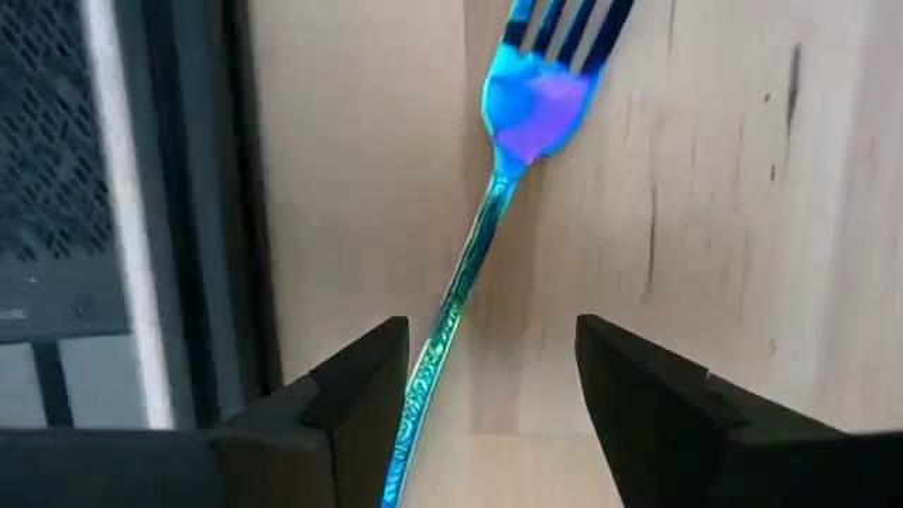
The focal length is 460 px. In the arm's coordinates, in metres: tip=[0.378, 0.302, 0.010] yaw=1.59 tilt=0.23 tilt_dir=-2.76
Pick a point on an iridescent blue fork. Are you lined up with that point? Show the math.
Iridescent blue fork: at (480, 242)
Spot straight below the gripper: (497, 329)
Error right in the picture: about -0.005 m
Error up in the picture: about 0.022 m
Picture right, in the arm's axes = (cos(yaw), sin(yaw)) = (cos(1.59), sin(1.59)) = (-0.019, 1.000)
Picture up, in the arm's axes = (-sin(yaw), cos(yaw)) = (-1.000, -0.019)
Move = error right * picture right + error up * picture up = -0.005 * (-0.019, 1.000) + 0.022 * (-1.000, -0.019) = (-0.022, -0.005) m
Target = tip + move = (0.378, 0.302) + (-0.022, -0.005) = (0.356, 0.297) m
Distance to move = sqrt((-0.022)^2 + (-0.005)^2) = 0.023 m
Lined up (within 0.02 m)? 0.023 >= 0.02, so no
